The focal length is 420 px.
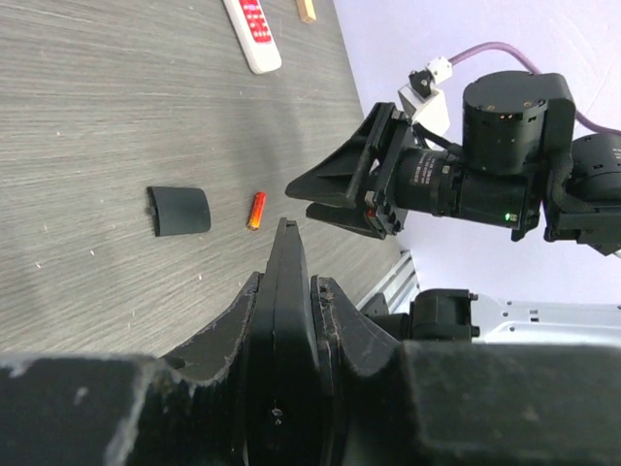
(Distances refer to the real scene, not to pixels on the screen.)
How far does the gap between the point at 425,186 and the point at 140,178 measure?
0.752 feet

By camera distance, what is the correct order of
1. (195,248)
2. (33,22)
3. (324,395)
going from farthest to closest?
(195,248), (33,22), (324,395)

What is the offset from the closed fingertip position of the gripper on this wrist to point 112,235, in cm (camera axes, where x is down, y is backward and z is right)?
(-1.7, -13.1, -12.9)

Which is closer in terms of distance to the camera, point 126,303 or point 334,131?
point 126,303

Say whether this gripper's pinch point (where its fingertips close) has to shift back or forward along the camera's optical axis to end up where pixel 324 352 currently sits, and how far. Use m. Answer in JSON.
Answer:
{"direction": "back", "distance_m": 0.068}

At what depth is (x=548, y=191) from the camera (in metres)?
0.315

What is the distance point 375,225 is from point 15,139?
0.929ft

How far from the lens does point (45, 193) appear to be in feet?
0.811

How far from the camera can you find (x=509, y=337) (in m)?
0.464

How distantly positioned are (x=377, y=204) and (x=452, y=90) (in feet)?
1.537

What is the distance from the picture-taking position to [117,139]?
0.300 metres

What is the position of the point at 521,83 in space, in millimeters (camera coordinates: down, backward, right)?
(-103, -288, 144)

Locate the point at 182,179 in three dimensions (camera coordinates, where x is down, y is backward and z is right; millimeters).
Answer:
(-45, -349, -107)

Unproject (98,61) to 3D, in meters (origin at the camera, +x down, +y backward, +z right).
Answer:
(-0.124, -0.299, -0.154)

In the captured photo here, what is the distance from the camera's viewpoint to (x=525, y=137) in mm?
284

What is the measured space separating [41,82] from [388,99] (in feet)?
2.059

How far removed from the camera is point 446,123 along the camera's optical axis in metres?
0.434

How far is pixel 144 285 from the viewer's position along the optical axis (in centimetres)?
29.5

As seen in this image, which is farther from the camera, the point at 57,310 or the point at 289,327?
the point at 57,310

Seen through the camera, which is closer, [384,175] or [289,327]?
[289,327]

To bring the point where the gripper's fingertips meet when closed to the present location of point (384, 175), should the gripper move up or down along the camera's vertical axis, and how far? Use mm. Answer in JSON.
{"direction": "up", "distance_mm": 68}

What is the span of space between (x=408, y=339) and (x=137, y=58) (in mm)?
416

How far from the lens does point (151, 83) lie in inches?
13.32

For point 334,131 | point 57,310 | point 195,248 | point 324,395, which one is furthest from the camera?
point 334,131

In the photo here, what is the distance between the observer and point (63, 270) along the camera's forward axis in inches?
9.77

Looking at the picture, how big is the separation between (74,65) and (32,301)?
0.528 feet

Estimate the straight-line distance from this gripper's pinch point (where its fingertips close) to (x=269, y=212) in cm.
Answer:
30.4
